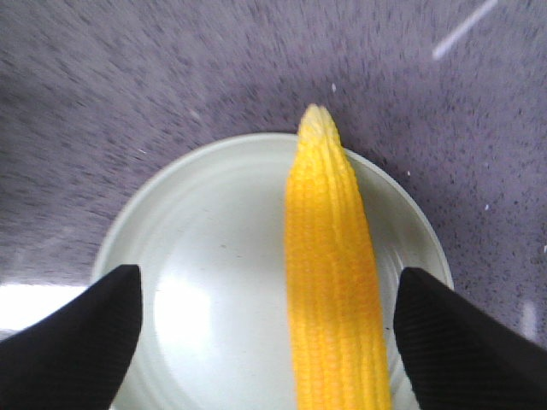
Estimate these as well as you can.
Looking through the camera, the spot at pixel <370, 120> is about 27.1 centimetres away.
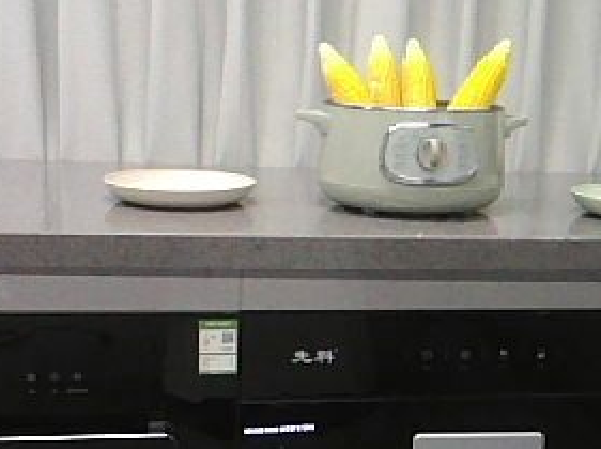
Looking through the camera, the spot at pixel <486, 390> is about 126.3 centimetres away.
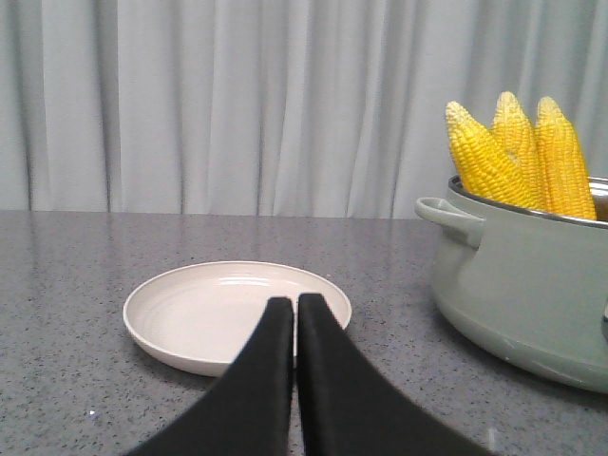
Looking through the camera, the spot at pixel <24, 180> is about 78.8 centimetres away.
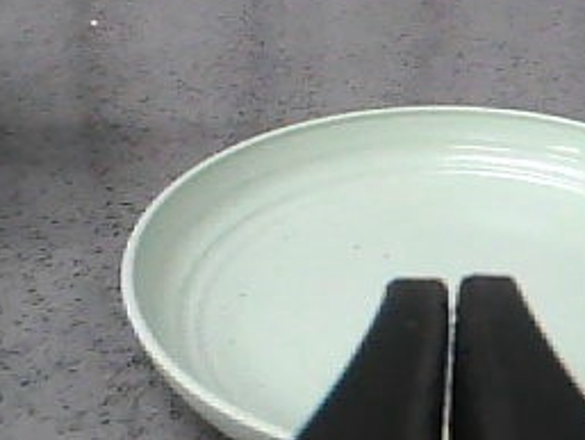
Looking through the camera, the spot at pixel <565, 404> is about 9.0 centimetres away.
